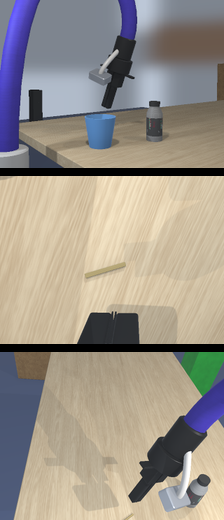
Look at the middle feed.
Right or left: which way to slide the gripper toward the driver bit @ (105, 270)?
left
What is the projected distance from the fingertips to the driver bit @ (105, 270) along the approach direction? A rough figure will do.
The driver bit @ (105, 270): 0.07 meters.
